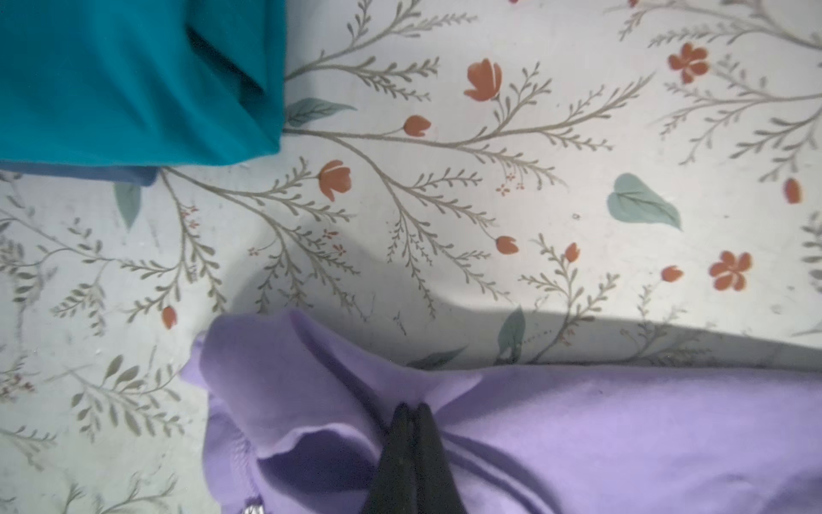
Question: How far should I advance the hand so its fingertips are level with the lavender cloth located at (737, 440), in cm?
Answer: 0.9cm.

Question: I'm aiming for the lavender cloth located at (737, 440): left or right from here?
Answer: Right.

